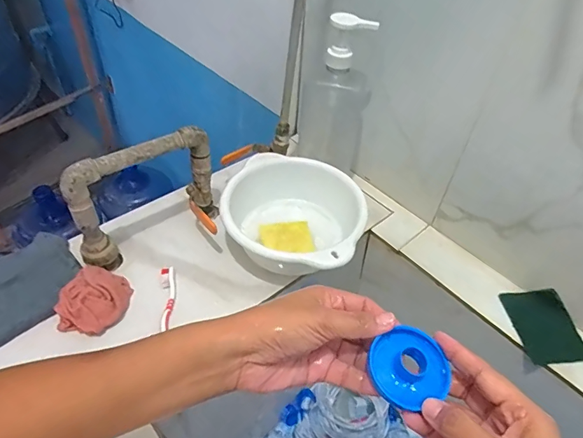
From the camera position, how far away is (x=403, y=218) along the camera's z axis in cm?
69.6

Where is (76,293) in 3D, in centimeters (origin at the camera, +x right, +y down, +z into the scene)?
(-26.2, 9.1, 51.3)

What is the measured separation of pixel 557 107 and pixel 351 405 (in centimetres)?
61.4

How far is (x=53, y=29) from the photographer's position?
6.435ft

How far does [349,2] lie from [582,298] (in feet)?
1.71

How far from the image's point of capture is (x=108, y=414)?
0.27m

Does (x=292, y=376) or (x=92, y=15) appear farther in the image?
(x=92, y=15)

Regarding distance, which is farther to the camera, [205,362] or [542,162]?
[542,162]

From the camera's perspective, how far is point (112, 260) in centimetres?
57.7

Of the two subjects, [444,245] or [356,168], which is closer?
[444,245]

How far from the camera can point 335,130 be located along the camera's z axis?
0.70 meters

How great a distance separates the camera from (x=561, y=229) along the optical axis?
0.53 metres

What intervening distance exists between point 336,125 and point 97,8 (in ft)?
3.76

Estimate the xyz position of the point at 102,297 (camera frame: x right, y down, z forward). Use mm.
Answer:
(-231, 96, 515)

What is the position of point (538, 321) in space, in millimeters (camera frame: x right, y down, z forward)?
(332, 137, 566)

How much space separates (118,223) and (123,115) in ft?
4.20

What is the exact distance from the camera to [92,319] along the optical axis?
0.50m

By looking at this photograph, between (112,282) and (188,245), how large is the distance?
0.13 meters

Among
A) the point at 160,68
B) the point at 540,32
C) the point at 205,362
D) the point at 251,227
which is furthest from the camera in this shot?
the point at 160,68

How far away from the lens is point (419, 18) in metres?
0.59

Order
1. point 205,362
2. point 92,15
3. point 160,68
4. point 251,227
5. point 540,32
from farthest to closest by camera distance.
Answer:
point 160,68 > point 92,15 > point 251,227 > point 540,32 > point 205,362

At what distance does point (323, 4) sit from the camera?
659mm

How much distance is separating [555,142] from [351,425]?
1.964 ft
